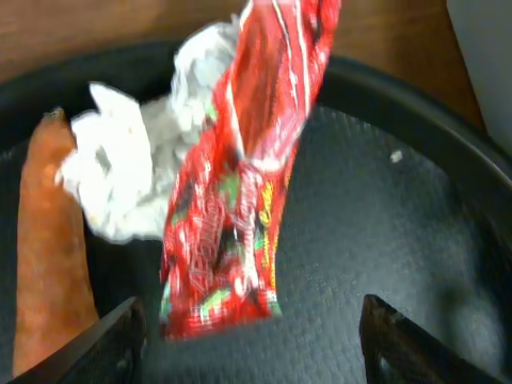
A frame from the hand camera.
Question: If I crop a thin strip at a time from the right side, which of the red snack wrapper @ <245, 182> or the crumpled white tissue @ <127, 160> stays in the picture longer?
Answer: the crumpled white tissue

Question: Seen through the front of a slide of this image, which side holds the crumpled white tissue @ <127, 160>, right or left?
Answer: left

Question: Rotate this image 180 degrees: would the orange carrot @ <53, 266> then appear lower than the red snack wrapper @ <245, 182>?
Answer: no

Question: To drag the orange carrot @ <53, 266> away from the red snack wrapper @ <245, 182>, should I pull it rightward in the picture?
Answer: no

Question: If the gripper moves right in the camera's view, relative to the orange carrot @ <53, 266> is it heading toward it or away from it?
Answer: away from it

